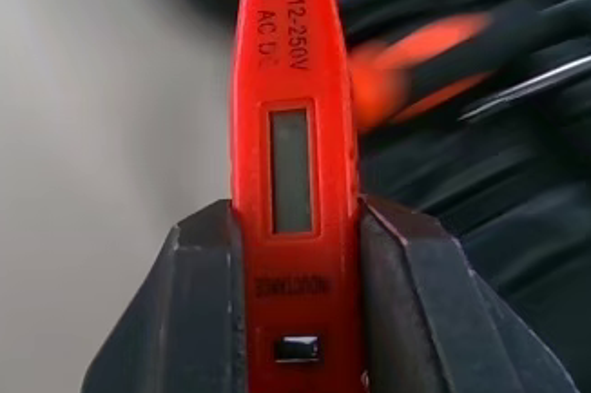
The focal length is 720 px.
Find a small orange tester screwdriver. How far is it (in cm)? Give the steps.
Position in the image: (292, 120)
Opposite edges: (231, 144), (354, 137)
Size in the image = √((354 − 231)² + (144 − 137)²) = 123 px
True size ≈ 1.6 cm
Distance from the camera = focal length × true size / size in the image = 720 × 1.6 / 123 = 9.4 cm
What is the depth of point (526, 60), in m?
0.214
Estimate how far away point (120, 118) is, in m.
0.199
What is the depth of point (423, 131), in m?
0.197
